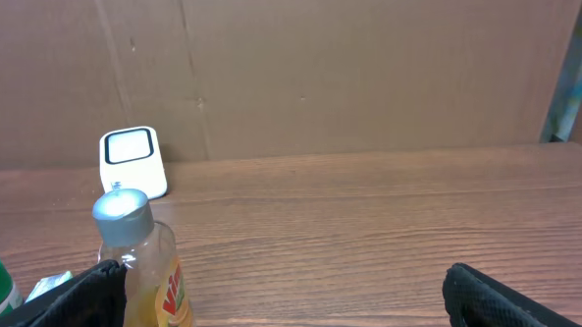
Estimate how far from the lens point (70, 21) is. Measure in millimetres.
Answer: 540
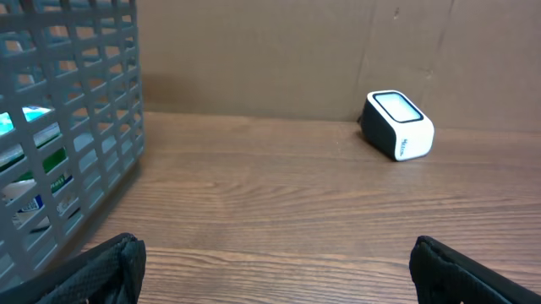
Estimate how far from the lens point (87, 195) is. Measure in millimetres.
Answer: 272
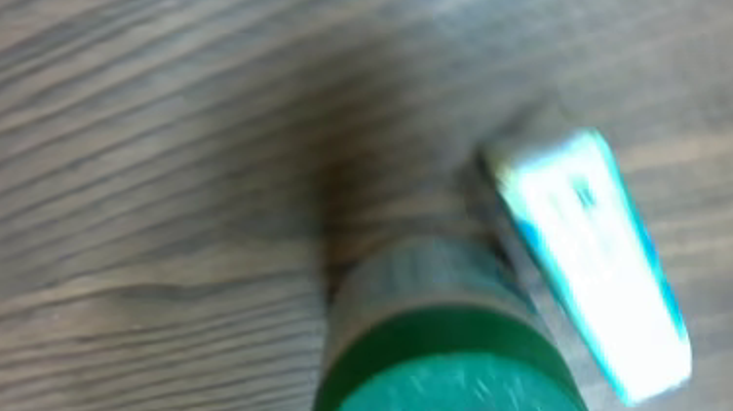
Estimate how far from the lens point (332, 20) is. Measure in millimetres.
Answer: 189
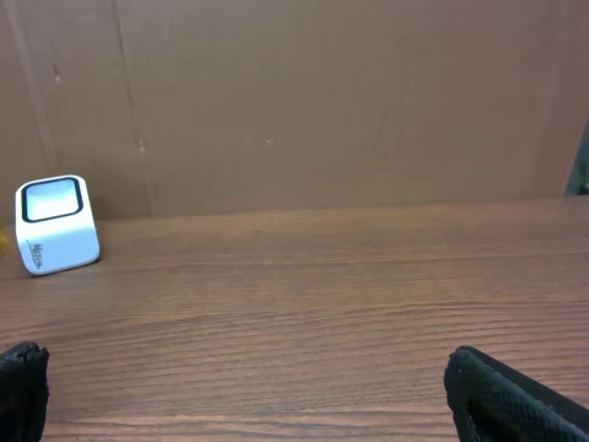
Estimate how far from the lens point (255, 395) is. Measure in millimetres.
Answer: 313
